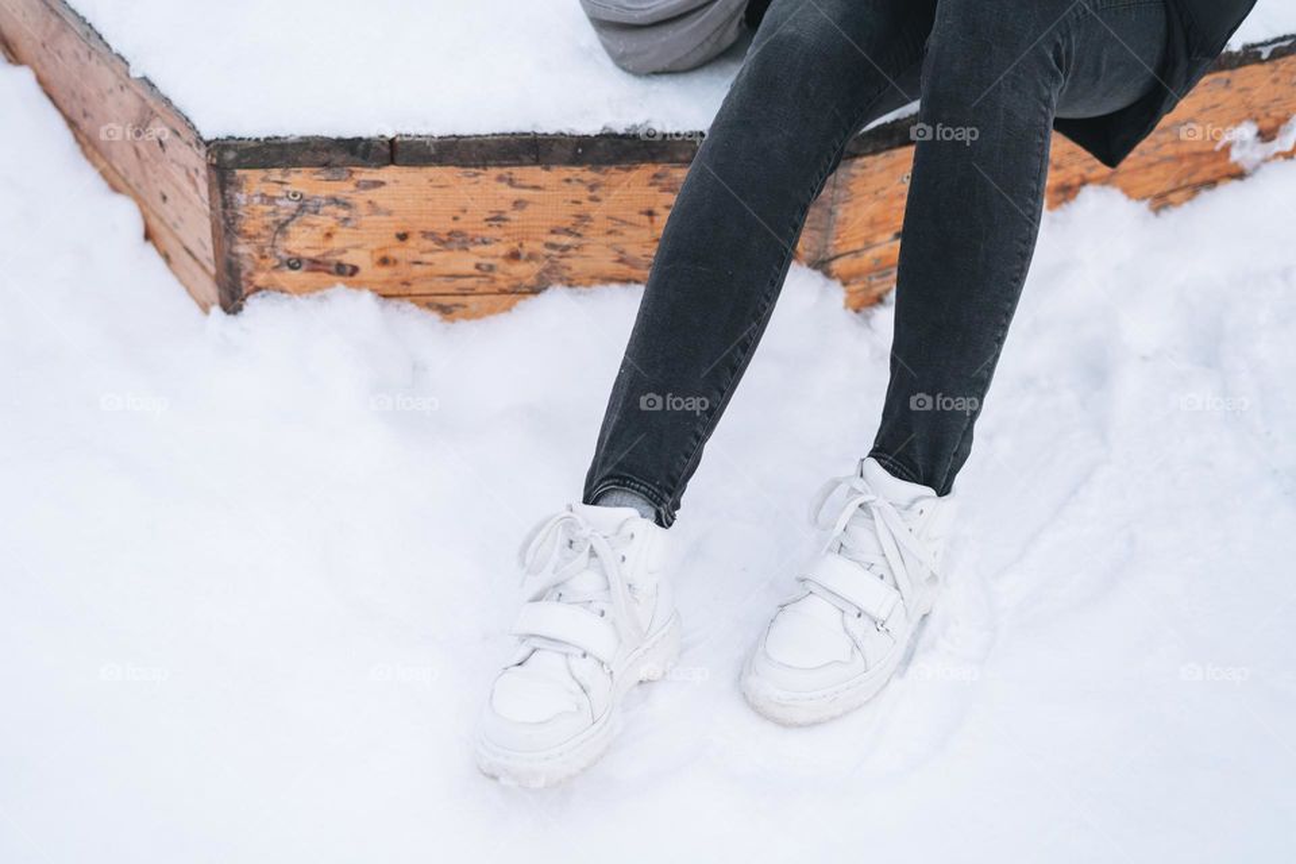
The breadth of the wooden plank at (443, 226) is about 0.15 meters.
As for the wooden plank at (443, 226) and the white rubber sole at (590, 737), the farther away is the wooden plank.
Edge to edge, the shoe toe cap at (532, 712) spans 0.10 meters.
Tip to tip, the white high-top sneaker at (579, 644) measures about 0.28 meters.
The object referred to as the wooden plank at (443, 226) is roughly 0.68 meters long.
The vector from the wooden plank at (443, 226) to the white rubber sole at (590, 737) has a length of 0.70 meters.
